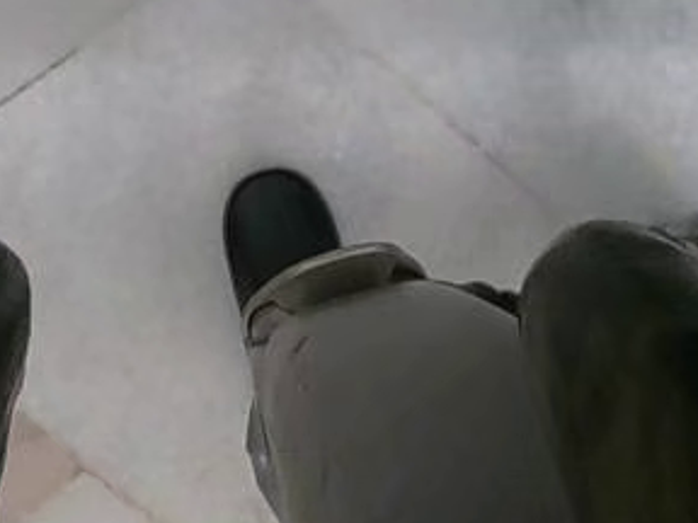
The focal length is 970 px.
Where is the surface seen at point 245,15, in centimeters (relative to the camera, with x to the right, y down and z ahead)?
(-6.2, -14.7, 57.6)

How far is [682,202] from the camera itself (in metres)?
0.622

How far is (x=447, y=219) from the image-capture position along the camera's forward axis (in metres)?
0.609

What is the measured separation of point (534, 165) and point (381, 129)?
0.312 feet

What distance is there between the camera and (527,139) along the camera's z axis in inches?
23.89

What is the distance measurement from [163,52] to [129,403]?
0.718 feet

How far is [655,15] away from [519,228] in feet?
0.487

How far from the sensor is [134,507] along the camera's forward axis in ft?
1.999

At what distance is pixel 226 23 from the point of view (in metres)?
0.576

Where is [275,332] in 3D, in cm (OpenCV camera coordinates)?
(-1.7, 1.6, 22.4)

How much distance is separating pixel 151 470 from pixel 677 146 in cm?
37.9

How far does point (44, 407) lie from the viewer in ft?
1.954

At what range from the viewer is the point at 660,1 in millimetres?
603

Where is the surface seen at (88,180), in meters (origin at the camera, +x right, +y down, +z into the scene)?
(-0.160, -0.050, 0.579)

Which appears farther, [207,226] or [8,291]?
[207,226]

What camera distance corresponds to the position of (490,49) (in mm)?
596

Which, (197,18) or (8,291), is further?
(197,18)

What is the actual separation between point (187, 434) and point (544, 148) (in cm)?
28.1

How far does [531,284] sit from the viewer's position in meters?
0.105

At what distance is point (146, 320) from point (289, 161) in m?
0.133
